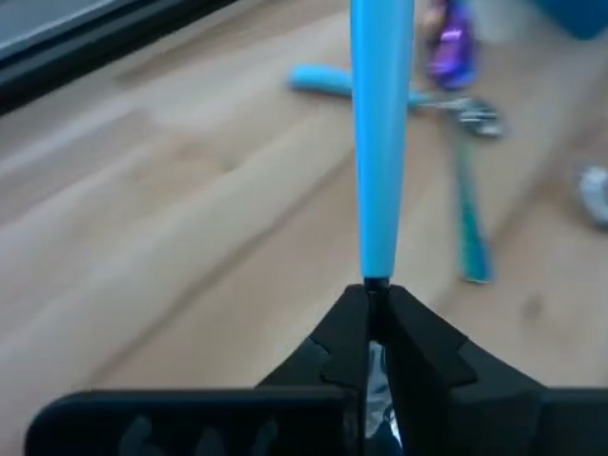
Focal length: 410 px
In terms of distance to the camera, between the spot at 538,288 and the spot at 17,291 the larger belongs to the spot at 538,288.
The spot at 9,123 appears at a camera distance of 0.228 m.
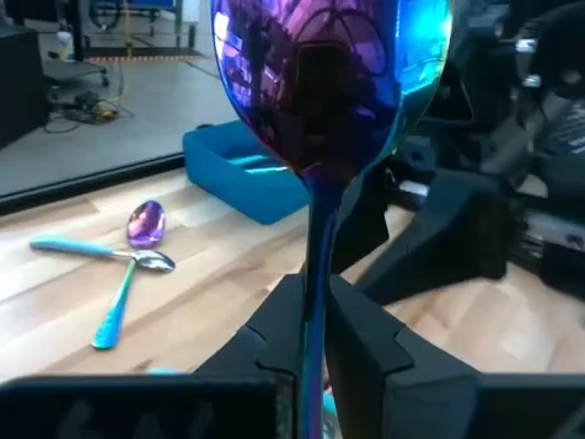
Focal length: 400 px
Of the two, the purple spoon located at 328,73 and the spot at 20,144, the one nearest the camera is the purple spoon located at 328,73.
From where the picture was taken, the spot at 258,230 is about 0.528 m away.
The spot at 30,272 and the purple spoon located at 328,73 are 0.422 m apart.
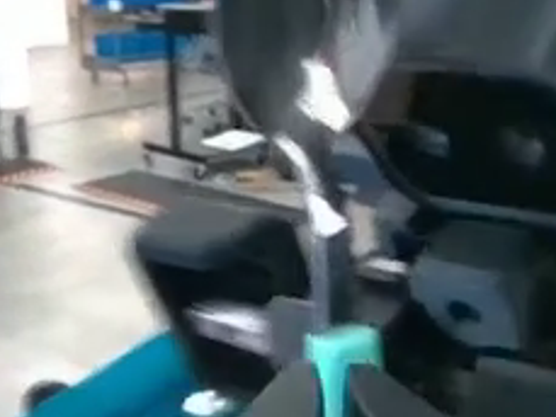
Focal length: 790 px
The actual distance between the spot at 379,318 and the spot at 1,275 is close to 3.470 m.
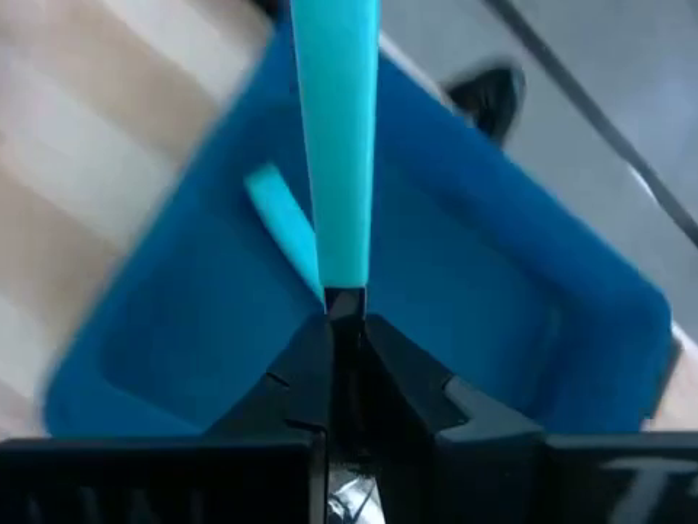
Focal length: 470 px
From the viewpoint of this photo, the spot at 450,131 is 0.227 m away.
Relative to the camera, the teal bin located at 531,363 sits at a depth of 0.311 m.
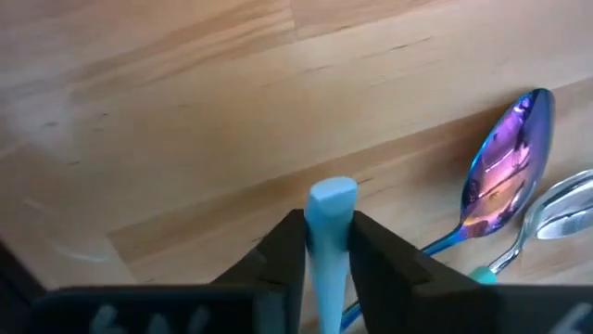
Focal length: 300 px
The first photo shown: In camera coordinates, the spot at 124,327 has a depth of 0.199 m.
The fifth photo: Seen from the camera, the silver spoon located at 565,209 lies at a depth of 0.149 m.
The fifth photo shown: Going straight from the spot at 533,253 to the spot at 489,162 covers 0.094 m.
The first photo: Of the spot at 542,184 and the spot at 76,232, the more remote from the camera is the spot at 542,184.
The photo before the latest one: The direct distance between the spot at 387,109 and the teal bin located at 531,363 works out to 0.186 m.
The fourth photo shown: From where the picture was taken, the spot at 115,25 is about 0.213 m away.
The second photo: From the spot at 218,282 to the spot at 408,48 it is 0.384 m.
